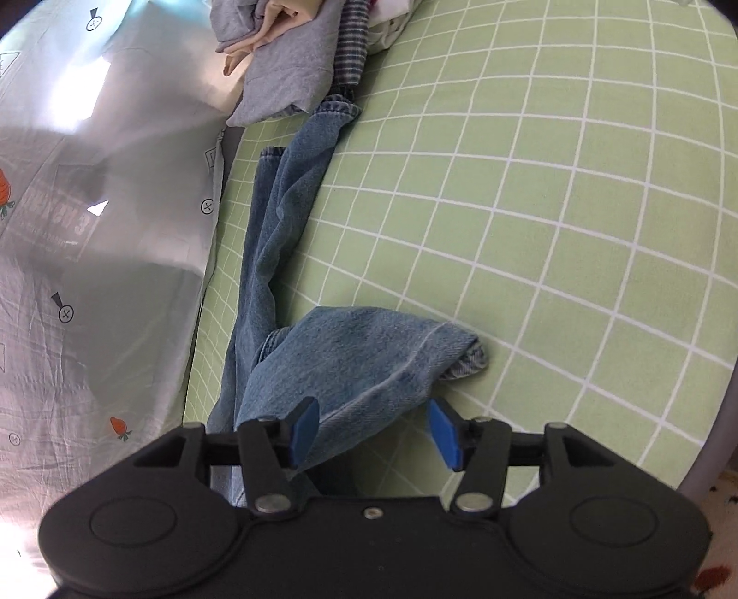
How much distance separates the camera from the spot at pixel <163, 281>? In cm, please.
50.1cm
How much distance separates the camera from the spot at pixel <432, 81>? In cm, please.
25.2cm
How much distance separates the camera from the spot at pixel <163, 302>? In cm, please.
50.9cm
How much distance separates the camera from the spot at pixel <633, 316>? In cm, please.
13.5cm
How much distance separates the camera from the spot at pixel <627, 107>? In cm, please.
13.6cm
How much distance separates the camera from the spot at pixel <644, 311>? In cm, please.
13.1cm
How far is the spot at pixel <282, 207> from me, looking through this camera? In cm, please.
33.0cm
